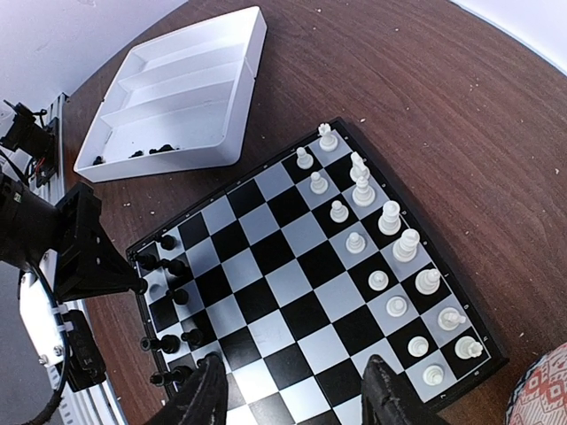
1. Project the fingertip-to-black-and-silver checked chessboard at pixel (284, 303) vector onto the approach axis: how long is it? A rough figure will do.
Around 5 in.
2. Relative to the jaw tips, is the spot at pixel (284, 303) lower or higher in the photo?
Higher.
